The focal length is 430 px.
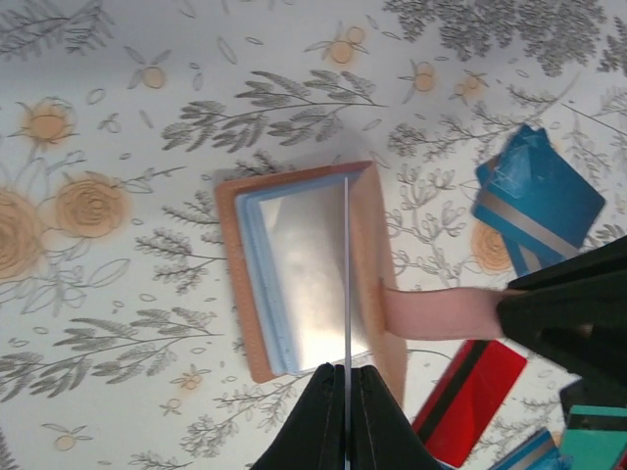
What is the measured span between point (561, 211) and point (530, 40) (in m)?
0.104

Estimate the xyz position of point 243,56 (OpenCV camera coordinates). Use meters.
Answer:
(-0.032, -0.083, 0.199)

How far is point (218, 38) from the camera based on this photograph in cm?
19.6

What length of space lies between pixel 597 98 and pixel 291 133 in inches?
7.58

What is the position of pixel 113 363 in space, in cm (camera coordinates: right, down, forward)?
(-9.7, 6.2, 21.1)

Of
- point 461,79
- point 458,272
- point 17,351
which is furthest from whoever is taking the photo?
point 458,272

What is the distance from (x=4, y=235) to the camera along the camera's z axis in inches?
7.51

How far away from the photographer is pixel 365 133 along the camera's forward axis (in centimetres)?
21.9

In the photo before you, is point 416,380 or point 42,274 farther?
point 416,380

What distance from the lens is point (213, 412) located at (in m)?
0.227

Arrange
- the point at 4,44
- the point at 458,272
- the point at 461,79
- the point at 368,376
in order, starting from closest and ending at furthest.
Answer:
1. the point at 368,376
2. the point at 4,44
3. the point at 461,79
4. the point at 458,272

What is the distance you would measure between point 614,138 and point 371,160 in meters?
0.167

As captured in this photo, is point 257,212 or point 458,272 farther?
point 458,272

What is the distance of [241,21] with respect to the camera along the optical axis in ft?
0.644

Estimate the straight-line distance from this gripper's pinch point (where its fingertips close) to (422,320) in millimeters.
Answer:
69

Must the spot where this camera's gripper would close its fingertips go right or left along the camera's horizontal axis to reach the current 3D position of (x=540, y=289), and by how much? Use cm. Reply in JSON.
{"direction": "right", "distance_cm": 6.6}

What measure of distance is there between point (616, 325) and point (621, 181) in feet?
0.669

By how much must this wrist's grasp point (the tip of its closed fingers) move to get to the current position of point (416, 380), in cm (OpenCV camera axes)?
(5.5, 5.4, 15.9)

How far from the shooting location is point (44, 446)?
210 mm

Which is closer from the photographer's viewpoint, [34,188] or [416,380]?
[34,188]

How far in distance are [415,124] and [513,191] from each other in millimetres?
75

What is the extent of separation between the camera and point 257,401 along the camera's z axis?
0.761 feet

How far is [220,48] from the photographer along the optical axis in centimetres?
19.7

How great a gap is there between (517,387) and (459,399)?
44 mm

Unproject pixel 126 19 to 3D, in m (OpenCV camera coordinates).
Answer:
(-0.080, -0.093, 0.186)

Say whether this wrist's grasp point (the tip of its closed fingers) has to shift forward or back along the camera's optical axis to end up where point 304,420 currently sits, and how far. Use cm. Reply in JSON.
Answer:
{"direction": "back", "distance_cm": 2.9}

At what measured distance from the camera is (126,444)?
0.219m
